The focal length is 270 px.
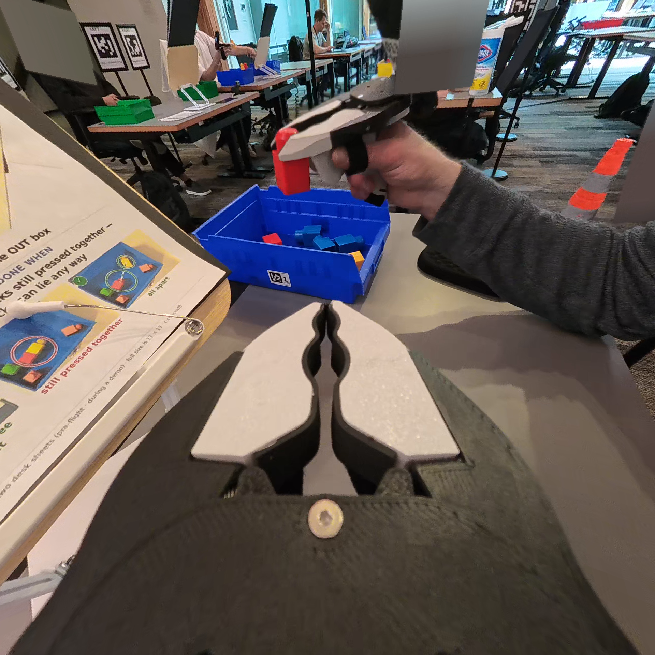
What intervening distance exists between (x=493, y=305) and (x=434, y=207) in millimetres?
198

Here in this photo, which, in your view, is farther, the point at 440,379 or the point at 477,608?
the point at 440,379

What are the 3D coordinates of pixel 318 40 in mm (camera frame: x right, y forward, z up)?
(-153, 4467, 4672)

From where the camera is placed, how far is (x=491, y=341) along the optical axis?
0.388 metres

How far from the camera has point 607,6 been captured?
413.2 cm

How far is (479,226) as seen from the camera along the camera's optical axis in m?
0.332

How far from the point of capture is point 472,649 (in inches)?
1.44

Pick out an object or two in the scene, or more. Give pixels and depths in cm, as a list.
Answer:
- blue bin [311,280]: 44.6 cm
- tilted wooden stand [217,301]: 23.9 cm
- grey table [461,354]: 37.6 cm
- red block [291,166]: 29.2 cm

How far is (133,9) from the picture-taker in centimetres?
450.6

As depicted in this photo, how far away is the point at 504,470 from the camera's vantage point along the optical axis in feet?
0.198

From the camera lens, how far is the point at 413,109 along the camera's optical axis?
0.983ft

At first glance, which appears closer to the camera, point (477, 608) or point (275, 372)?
point (477, 608)

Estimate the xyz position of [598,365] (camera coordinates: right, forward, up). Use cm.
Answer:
(34.5, 35.0, -4.8)

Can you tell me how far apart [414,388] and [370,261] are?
15.37 inches

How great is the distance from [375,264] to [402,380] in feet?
1.348

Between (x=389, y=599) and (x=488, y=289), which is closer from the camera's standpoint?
(x=389, y=599)

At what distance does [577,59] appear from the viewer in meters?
4.294

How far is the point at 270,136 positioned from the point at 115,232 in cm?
409.6
